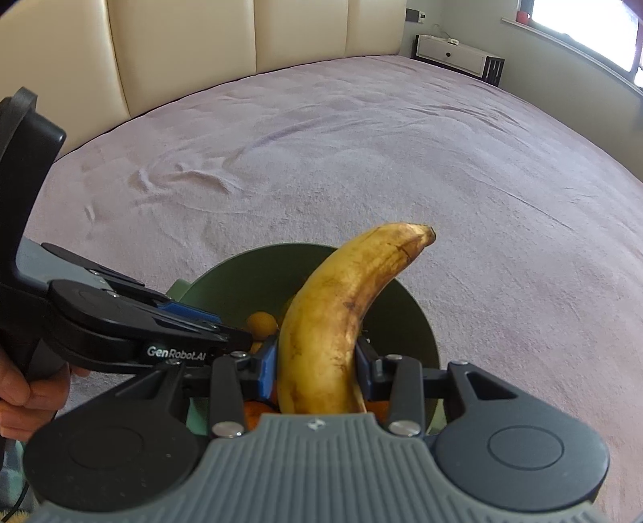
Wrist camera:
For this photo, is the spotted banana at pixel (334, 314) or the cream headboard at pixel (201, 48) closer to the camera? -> That's the spotted banana.
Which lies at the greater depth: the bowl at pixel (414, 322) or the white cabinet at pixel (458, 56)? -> The white cabinet is farther.
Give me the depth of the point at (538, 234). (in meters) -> Maybe 0.388 m.
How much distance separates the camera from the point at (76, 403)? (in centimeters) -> Depth: 21.8 cm.
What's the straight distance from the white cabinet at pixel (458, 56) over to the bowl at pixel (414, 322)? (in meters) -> They're about 1.859 m apart.
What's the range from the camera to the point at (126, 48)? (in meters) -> About 0.527 m.
